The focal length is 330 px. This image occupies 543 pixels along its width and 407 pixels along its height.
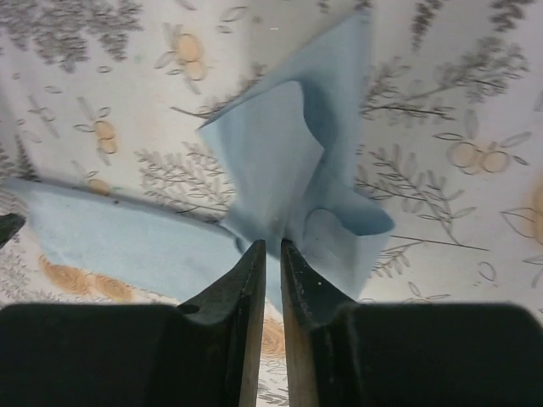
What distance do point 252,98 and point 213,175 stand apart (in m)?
0.041

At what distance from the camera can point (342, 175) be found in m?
0.130

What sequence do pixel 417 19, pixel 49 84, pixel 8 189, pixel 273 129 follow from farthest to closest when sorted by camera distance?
pixel 8 189, pixel 49 84, pixel 273 129, pixel 417 19

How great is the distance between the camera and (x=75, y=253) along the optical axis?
0.693 feet

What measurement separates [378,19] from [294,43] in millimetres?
27

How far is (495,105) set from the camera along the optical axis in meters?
0.104

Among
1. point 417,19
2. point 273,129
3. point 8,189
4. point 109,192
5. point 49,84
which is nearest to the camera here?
point 417,19

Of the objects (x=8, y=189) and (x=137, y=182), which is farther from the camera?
(x=8, y=189)

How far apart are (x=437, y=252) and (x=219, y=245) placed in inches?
3.96

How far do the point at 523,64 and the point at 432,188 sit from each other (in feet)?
0.153

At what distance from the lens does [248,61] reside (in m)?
0.118

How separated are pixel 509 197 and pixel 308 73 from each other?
0.084 m

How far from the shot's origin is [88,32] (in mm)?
130

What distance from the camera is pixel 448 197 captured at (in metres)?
0.124

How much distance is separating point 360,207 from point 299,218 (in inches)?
1.05

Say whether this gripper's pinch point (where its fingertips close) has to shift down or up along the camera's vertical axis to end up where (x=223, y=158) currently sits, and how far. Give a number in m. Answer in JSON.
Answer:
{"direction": "up", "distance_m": 0.040}

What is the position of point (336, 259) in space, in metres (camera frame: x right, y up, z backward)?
(0.027, -0.023, -0.146)

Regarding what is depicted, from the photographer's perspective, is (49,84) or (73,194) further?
(73,194)

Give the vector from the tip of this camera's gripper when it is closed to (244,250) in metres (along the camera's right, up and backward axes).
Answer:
(-0.013, -0.002, -0.015)

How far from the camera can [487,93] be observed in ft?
0.337

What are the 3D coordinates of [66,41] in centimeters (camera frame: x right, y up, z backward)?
(-8.5, 6.8, -13.4)

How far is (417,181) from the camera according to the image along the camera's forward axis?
0.408 ft

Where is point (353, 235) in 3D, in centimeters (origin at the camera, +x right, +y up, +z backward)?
(3.2, -1.1, -13.5)

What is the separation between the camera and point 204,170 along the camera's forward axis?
0.490 feet

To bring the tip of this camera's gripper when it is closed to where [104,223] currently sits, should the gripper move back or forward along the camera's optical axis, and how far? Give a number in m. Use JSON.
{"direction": "forward", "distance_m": 0.036}

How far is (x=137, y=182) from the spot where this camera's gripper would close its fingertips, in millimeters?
76
